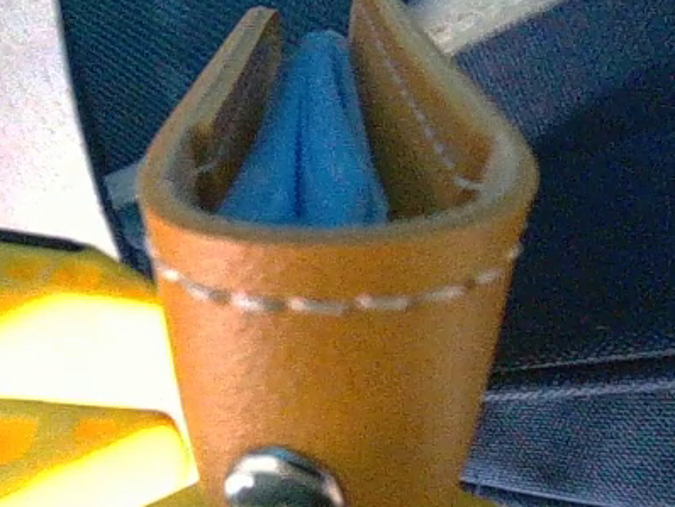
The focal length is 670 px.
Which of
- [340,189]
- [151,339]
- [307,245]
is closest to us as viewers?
[307,245]

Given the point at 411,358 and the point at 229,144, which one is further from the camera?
the point at 229,144

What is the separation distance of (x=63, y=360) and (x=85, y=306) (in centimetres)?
1.5

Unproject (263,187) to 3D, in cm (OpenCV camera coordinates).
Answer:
(-0.7, -0.7, 6.7)

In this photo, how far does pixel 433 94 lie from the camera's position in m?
0.07

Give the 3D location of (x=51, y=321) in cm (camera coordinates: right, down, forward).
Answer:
(-6.1, 1.4, 13.9)

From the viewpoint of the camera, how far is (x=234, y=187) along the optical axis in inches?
2.66

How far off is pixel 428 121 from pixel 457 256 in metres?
0.03

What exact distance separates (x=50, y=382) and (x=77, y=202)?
1.021ft

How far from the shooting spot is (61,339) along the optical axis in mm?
141

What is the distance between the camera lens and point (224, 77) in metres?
0.07

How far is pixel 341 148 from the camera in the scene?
0.235 feet

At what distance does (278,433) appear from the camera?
0.146 feet

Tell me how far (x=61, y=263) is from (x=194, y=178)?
4.02 inches

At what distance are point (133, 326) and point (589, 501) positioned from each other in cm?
9.6

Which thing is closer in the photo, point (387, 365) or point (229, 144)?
point (387, 365)

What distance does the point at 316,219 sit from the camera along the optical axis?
6.4 cm

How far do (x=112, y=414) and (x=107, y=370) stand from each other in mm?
40

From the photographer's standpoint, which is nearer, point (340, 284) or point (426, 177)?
point (340, 284)

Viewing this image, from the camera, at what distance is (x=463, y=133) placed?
0.06m

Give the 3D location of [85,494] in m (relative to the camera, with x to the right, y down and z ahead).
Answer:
(-0.038, 0.036, 0.099)

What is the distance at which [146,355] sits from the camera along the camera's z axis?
145 millimetres

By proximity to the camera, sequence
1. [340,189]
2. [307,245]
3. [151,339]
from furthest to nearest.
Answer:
1. [151,339]
2. [340,189]
3. [307,245]
